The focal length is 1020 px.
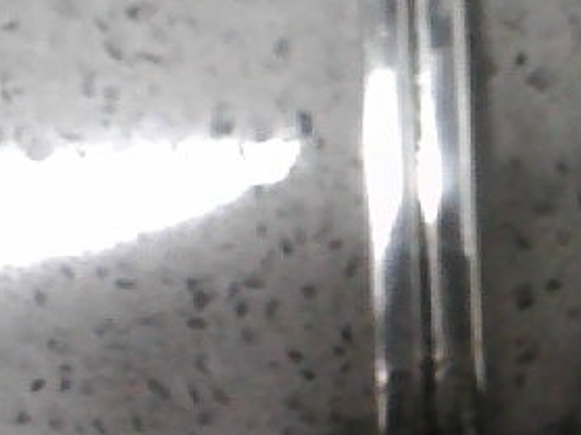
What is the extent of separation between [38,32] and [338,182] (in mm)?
35

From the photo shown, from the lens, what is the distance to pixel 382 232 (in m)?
0.115

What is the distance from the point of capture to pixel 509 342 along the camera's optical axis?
116 mm

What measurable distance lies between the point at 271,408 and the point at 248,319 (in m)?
0.012

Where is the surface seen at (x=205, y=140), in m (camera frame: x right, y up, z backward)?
(-0.009, 0.008, -0.114)

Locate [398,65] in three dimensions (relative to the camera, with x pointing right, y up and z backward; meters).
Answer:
(0.012, 0.016, -0.109)

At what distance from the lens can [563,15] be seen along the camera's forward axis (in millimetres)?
106

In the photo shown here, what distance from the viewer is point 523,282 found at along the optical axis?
0.114m

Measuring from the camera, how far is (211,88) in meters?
0.113

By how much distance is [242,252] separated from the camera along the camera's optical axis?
11.7 centimetres

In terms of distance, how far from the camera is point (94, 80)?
11.4cm

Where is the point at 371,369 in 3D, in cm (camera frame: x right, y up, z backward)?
(0.9, -1.8, -11.9)

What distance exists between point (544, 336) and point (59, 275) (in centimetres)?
5.6

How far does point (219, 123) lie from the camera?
11.3 cm

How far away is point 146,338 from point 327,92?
1.40 inches

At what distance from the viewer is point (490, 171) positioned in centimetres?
11.1

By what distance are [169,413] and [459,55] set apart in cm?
5.4
